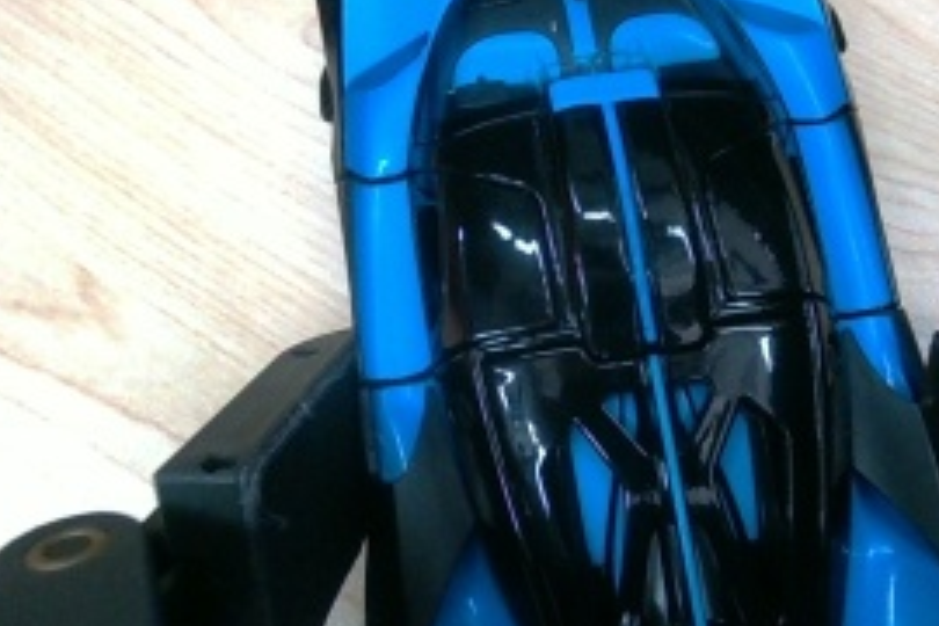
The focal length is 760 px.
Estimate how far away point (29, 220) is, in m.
0.11
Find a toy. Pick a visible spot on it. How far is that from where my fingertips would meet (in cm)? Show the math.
Where the fingertips would meet: at (632, 387), depth ≈ 11.2 cm
Toy: at (728, 314), depth ≈ 7.0 cm
Ahead = object depth − fingertip depth = 7.0 − 11.2 = -4.2 cm
Right of the fingertips ≈ 0.5 cm
Down from the fingertips ≈ -0.9 cm
Total distance = √(ahead² + right² + down²) = √((-4.2)² + 0.5² + (-0.9)²) = 4.3 cm
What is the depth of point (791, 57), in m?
0.08
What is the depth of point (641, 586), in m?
0.06
